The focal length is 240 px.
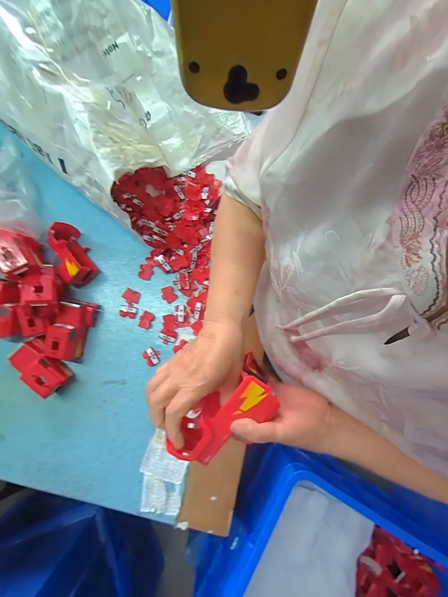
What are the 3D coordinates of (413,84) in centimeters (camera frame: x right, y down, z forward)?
(10.4, -11.7, 13.2)

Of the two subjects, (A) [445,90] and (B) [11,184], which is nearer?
(A) [445,90]

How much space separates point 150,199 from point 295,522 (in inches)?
32.88

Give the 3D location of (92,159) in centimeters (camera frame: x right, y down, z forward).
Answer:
(-20.8, -22.1, 38.2)

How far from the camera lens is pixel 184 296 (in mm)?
554

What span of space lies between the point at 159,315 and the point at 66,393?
251 millimetres

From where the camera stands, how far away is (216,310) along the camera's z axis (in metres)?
0.30

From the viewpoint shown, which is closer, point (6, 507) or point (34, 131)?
point (34, 131)

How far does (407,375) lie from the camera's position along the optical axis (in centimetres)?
16.4

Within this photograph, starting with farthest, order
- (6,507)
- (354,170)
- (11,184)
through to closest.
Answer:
(6,507), (11,184), (354,170)

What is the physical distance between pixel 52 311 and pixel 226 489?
1.632 ft

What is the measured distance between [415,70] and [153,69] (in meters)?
0.55

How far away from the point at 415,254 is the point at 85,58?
0.64m

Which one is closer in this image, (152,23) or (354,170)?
(354,170)

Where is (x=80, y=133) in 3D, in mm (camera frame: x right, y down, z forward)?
(-220, -252, 368)

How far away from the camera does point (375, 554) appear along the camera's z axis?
613 millimetres

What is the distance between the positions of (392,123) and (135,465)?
0.62 meters

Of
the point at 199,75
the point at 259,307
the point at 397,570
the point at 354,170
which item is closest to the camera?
the point at 199,75

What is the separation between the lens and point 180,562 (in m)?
1.22

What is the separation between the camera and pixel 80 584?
0.63 meters

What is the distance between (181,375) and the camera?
27.1 cm

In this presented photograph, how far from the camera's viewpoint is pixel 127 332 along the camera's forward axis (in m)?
0.54

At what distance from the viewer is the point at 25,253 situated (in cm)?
44.7
